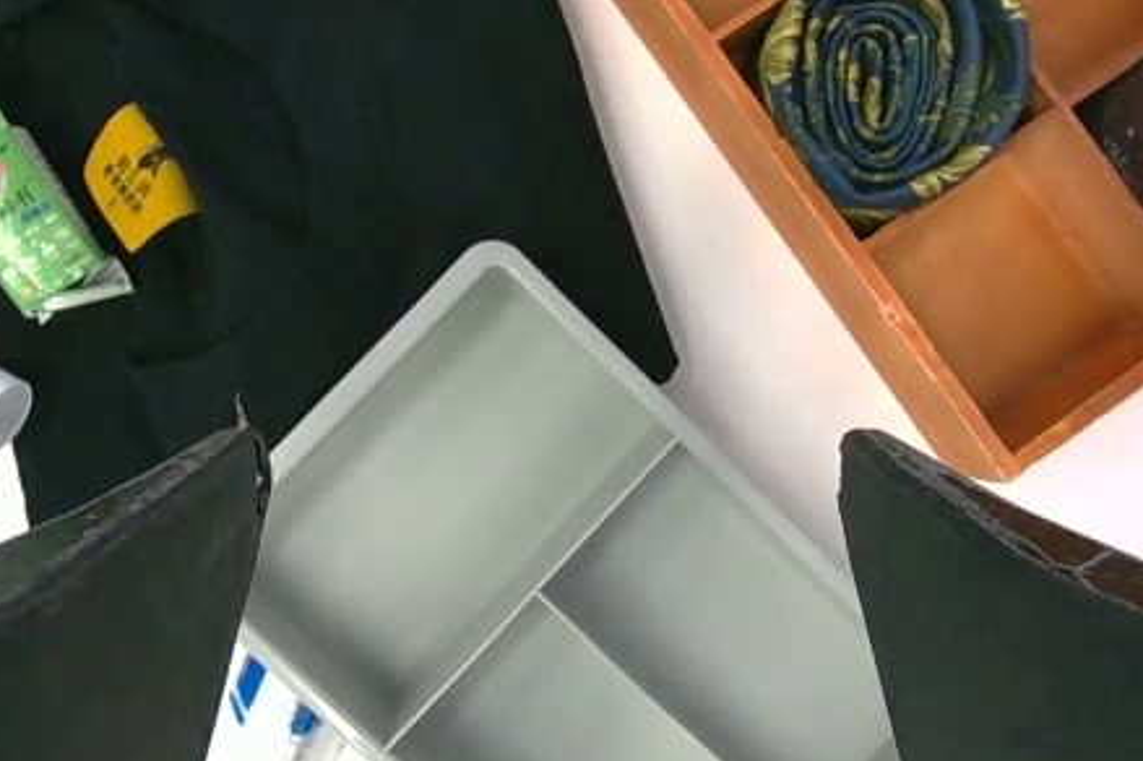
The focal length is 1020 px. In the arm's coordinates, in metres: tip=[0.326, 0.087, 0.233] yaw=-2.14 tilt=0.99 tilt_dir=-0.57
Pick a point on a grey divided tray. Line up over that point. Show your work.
Grey divided tray: at (589, 618)
Spot straight below the gripper: (552, 444)
Offset right in the image ≈ 0.013 m
Offset up in the image ≈ -0.062 m
Image right, in the arm's axes = (cos(yaw), sin(yaw)) = (cos(-2.14), sin(-2.14)) = (-0.539, -0.842)
Image up, in the arm's axes = (-sin(yaw), cos(yaw)) = (0.842, -0.539)
Move = offset right · image right + offset up · image up = 0.013 · (-0.539, -0.842) + (-0.062) · (0.842, -0.539) = (-0.059, 0.022) m
Target = tip + move = (0.326, 0.087) + (-0.059, 0.022) = (0.267, 0.109) m
Distance to move = √((-0.059)² + 0.022²) = 0.063 m
Lined up before moving (within 0.02 m)? 0.063 ≥ 0.02, so no
